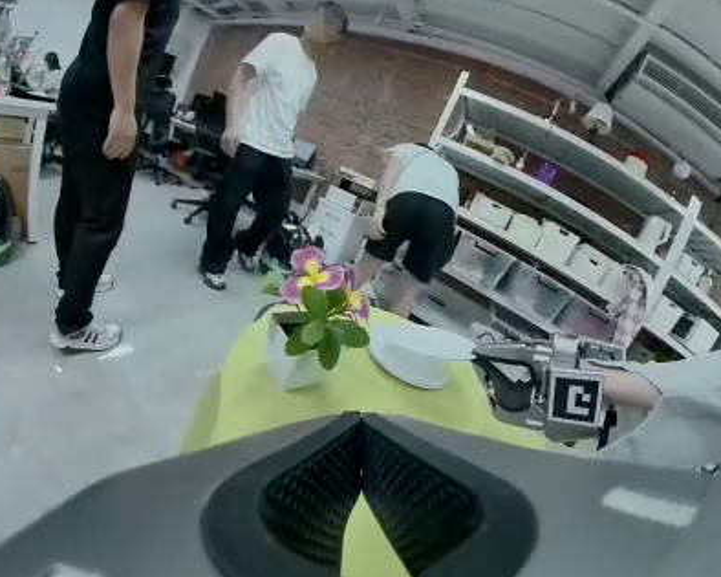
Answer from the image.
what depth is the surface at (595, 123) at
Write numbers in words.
One hundred forty-two centimetres
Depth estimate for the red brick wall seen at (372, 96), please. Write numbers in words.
Two hundred fifty-five centimetres
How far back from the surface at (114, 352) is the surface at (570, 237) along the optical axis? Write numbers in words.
Seventy-eight centimetres
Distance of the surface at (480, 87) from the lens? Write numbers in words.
Two hundred fifteen centimetres
